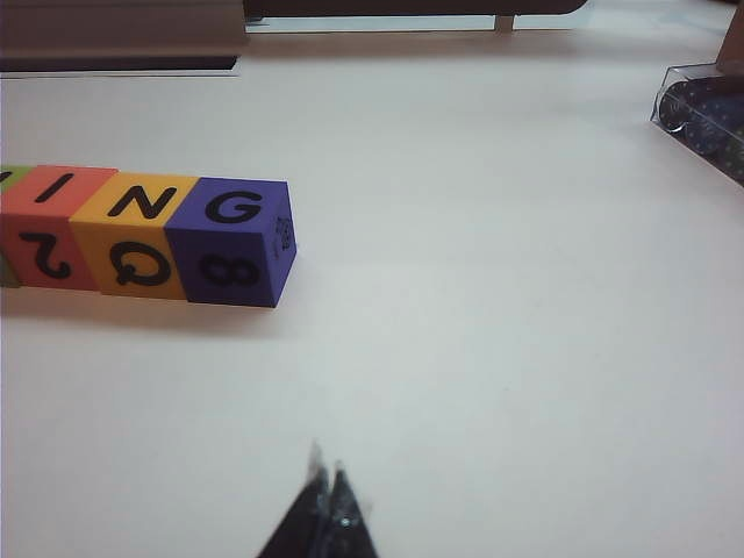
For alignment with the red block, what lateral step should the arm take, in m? 0.179 left
